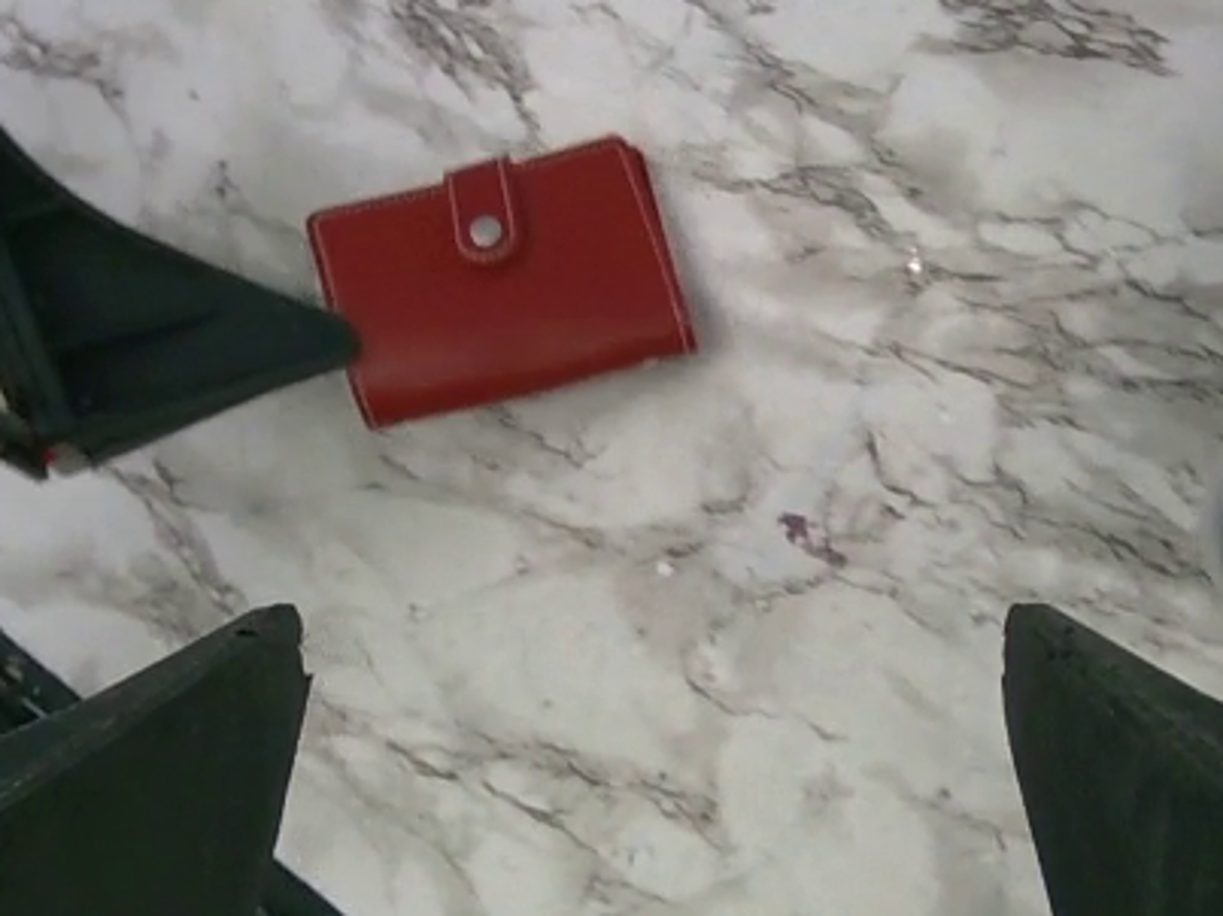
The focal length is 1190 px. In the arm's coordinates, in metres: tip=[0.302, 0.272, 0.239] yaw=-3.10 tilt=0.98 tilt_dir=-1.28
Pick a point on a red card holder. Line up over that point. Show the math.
Red card holder: at (508, 283)
Going straight down, the gripper lands at: (947, 581)
Offset right in the picture ≈ -0.123 m
Offset up in the picture ≈ 0.093 m
Picture right, in the arm's axes = (cos(yaw), sin(yaw)) = (cos(-3.10), sin(-3.10)) = (-0.999, -0.042)
Picture up, in the arm's axes = (-sin(yaw), cos(yaw)) = (0.042, -0.999)
Move = offset right × picture right + offset up × picture up = -0.123 × (-0.999, -0.042) + 0.093 × (0.042, -0.999) = (0.127, -0.088) m
New position = tip + move = (0.302, 0.272) + (0.127, -0.088) = (0.429, 0.184) m
Distance to move = √(0.127² + (-0.088)²) = 0.155 m
Lined up already (within 0.02 m)? 0.155 ≥ 0.02, so no
